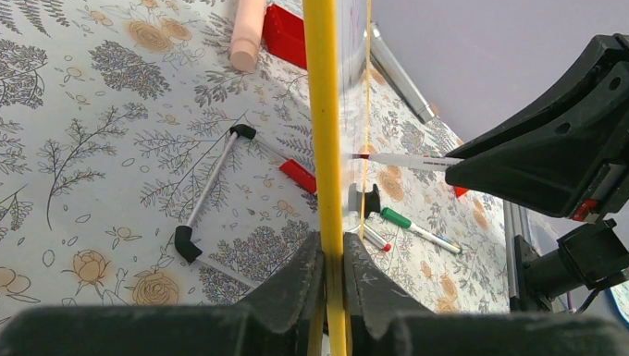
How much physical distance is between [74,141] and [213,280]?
129 mm

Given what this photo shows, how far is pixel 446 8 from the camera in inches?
29.52

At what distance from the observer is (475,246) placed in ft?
1.84

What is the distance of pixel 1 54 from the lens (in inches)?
10.80

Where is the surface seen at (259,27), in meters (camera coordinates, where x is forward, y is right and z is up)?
(0.471, -0.063, 0.174)

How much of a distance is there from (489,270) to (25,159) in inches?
21.03

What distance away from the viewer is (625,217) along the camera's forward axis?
1.598 ft

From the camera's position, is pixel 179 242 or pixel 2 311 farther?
pixel 179 242

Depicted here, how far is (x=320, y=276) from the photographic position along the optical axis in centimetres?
10.4

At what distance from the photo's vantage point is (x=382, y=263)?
0.40 metres

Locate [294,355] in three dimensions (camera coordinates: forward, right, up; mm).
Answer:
(47, -2, -21)

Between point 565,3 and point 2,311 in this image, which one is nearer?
point 2,311

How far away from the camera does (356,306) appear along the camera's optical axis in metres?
0.08

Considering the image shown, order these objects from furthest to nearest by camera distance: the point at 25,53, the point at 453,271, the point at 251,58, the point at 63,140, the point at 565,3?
the point at 565,3, the point at 453,271, the point at 251,58, the point at 25,53, the point at 63,140

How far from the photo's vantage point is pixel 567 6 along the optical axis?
68.2 centimetres

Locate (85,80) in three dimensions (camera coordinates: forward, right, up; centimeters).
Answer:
(30.5, -16.8, 7.1)

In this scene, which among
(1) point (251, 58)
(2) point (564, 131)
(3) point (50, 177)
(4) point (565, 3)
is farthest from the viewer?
(4) point (565, 3)

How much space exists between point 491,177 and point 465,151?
25 mm

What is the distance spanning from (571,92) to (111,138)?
303 mm

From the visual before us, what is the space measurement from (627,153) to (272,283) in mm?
225

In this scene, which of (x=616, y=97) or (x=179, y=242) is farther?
(x=179, y=242)

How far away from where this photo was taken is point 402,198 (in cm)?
50.8

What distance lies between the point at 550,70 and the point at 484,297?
49.3cm
